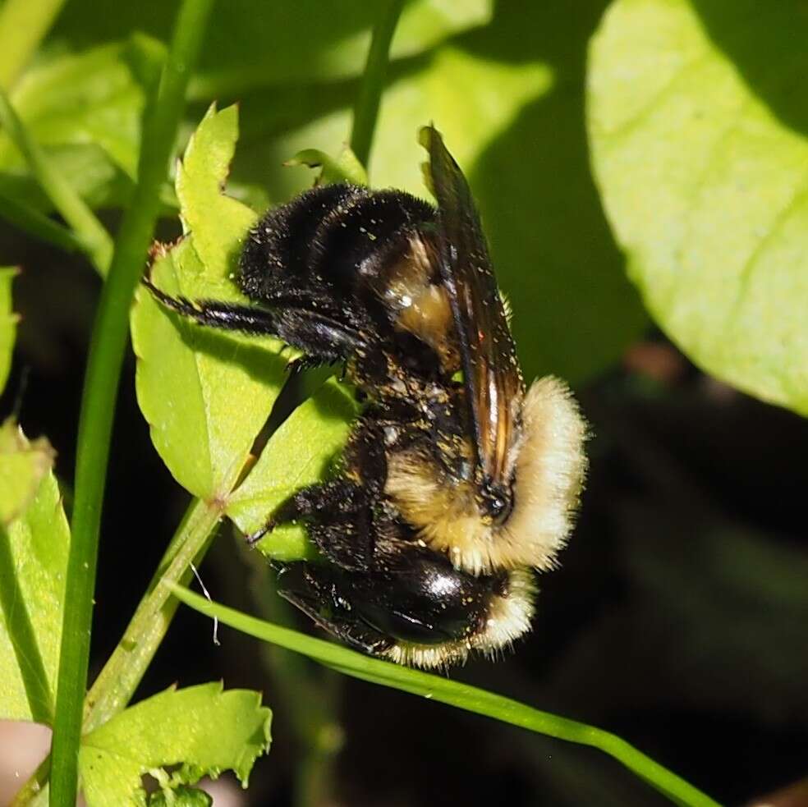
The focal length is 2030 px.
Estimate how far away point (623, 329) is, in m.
0.089
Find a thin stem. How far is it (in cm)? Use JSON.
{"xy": [149, 617], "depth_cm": 6.3}
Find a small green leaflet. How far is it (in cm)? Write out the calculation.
Position in the image: (190, 356)
Edges: (204, 497), (210, 110)
Size in the image = sqrt((210 - 204)^2 + (497 - 110)^2) = 387 px
True size ≈ 1.3 cm
Depth = focal length * true size / size in the image = 2030 * 1.3 / 387 = 6.8 cm
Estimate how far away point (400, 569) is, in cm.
6.7
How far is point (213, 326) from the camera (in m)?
0.067
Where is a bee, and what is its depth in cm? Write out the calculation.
Position in the image: (420, 422)
Edges: (354, 188), (469, 652)
Size in the image = sqrt((469 - 354)^2 + (652 - 188)^2) = 478 px
True size ≈ 1.6 cm
Depth = focal length * true size / size in the image = 2030 * 1.6 / 478 = 6.8 cm
